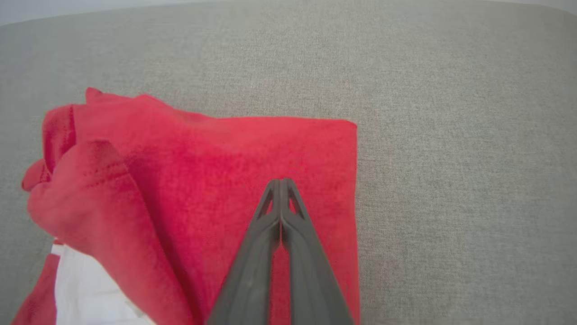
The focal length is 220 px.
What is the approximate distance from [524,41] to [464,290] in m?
0.277

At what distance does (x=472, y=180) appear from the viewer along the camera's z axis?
155 millimetres

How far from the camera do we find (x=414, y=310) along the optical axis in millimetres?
131

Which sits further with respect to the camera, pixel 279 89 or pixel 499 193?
pixel 279 89

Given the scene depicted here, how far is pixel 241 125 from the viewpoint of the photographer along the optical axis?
15.4 centimetres

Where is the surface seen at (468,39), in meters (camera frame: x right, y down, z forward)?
(0.188, -0.145, 0.222)

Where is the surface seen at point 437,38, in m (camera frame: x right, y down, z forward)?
(0.154, -0.144, 0.223)

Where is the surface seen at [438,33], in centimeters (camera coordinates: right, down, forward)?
(15.9, -15.3, 22.7)

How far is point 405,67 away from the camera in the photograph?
0.666ft

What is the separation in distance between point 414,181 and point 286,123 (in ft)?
0.332

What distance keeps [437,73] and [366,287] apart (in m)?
0.196

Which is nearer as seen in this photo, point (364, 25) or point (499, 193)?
point (499, 193)

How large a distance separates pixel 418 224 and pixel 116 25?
0.402 meters

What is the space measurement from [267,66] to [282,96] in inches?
1.69

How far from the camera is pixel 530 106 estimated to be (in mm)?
180

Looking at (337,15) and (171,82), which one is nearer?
(171,82)

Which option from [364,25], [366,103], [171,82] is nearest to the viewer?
[366,103]

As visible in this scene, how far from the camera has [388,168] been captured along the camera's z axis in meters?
0.161

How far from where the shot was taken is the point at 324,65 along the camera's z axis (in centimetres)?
20.8

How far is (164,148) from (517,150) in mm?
254

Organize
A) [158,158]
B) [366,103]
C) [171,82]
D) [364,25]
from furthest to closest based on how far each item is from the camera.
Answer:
[364,25] → [171,82] → [366,103] → [158,158]

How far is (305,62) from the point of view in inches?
8.31

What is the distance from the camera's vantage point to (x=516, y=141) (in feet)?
0.543
